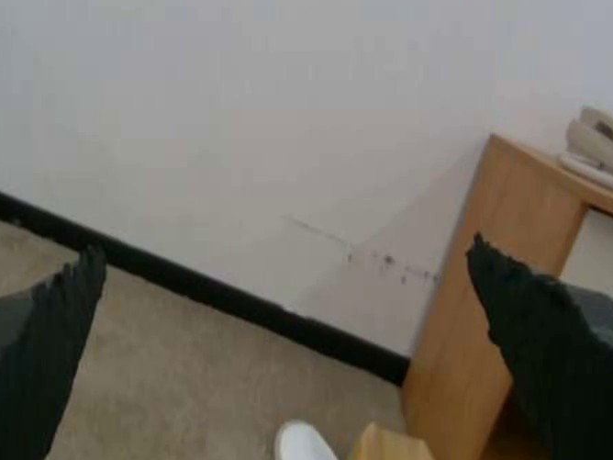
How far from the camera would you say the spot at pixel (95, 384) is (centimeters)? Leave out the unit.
67.8
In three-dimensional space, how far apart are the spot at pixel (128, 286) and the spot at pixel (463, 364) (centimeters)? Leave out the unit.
65.8
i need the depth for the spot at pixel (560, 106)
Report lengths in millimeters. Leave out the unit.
849
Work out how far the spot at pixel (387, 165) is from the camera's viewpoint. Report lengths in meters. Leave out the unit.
0.886
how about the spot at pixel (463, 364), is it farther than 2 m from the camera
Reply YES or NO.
NO
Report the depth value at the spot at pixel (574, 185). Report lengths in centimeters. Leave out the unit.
59.5
